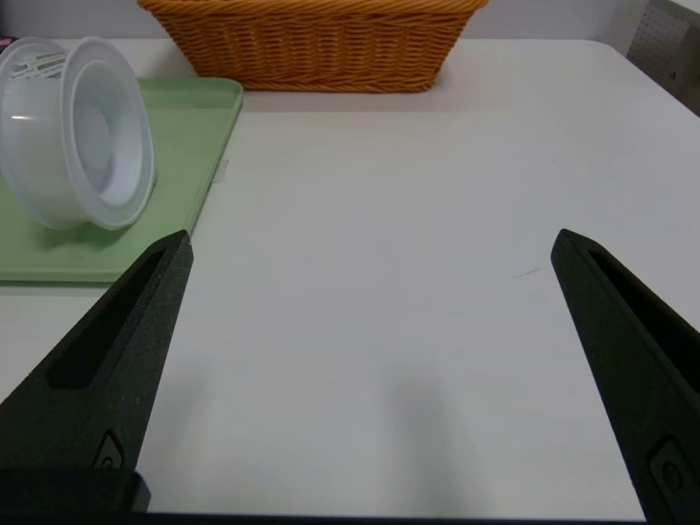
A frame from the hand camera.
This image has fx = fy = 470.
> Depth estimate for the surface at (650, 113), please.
43.4 centimetres
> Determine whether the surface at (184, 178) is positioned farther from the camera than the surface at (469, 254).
Yes
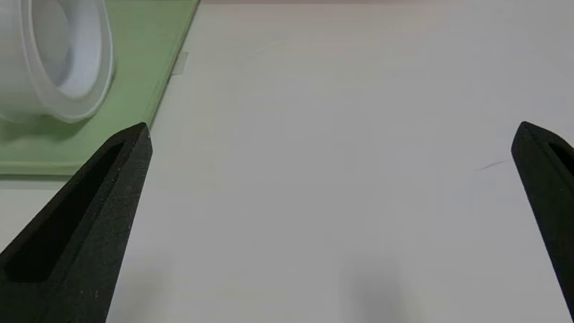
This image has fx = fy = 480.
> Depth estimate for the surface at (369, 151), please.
27.8 centimetres
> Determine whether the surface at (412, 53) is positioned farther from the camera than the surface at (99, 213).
Yes
